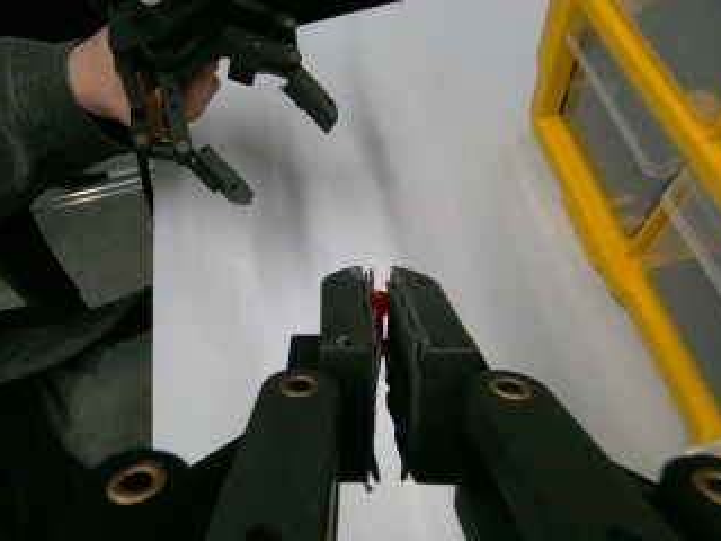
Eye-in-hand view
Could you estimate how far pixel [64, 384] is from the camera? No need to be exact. 41 cm
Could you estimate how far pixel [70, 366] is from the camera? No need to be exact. 42 cm
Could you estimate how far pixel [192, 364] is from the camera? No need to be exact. 32 cm
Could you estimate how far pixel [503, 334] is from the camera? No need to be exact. 31 cm
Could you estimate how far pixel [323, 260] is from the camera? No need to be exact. 35 cm
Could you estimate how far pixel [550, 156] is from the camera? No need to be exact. 35 cm
